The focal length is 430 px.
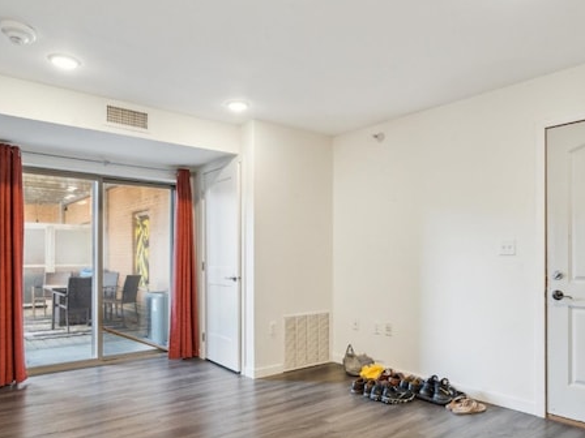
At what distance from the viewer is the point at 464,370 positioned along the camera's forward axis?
144 inches

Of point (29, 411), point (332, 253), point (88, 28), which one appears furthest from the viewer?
point (332, 253)

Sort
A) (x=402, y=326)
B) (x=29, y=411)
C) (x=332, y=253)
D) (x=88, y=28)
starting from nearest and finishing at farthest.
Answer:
1. (x=88, y=28)
2. (x=29, y=411)
3. (x=402, y=326)
4. (x=332, y=253)

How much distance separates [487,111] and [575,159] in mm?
797

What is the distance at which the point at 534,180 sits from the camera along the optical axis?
131 inches

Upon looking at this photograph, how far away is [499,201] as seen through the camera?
11.6 feet

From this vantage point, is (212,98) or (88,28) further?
(212,98)

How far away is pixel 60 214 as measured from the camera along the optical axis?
184 inches

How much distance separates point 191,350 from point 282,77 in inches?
130

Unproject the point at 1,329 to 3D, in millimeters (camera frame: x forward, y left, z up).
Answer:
(3824, 2666, -1014)

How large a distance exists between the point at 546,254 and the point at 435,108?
161 cm

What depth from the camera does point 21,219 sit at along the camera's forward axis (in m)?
4.03

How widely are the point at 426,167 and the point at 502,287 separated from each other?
1.27 meters

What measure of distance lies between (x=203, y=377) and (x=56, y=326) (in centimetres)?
188

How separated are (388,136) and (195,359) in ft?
10.8

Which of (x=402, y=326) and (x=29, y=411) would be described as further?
(x=402, y=326)

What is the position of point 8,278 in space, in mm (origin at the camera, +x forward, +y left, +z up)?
(3905, 2640, -555)

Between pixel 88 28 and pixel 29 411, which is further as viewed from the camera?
pixel 29 411

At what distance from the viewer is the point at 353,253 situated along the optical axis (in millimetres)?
4688

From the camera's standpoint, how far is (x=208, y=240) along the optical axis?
5.02 metres

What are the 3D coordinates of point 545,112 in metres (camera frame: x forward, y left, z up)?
(3.31, -1.89, 0.79)

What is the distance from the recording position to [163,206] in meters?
5.33

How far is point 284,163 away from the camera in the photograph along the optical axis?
458 cm
